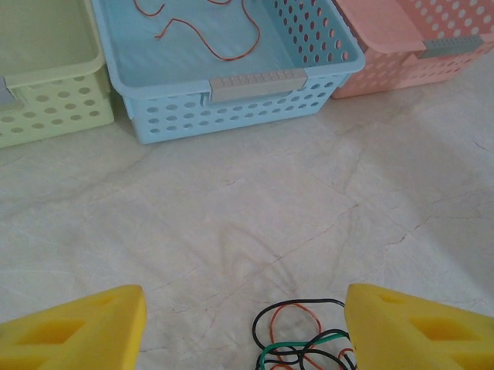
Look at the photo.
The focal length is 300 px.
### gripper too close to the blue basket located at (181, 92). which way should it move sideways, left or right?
Right.

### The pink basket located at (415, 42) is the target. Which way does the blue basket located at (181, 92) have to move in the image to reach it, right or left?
Right.

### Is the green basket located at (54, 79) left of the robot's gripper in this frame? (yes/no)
Yes.

